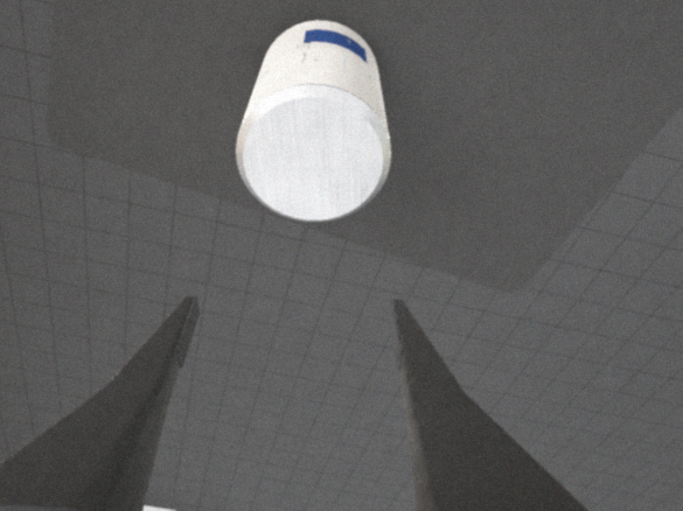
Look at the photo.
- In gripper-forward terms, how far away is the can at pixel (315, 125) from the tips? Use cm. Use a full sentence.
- Counting only the direction the gripper points, the can at pixel (315, 125) is ahead of the jaw tips by 9.9 centimetres.
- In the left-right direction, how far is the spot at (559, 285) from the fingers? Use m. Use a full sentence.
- The off-center distance of the spot at (559, 285) from the gripper centerline is 0.205 metres to the right.
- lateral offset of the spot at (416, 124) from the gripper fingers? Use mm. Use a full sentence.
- The sideways correction needed to align the end effector with the spot at (416, 124) is 69 millimetres to the right.
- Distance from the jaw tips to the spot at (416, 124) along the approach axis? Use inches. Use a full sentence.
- Looking down the gripper's axis, the fingertips are behind the spot at (416, 124) by 8.3 inches.
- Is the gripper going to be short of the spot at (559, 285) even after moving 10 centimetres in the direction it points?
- yes
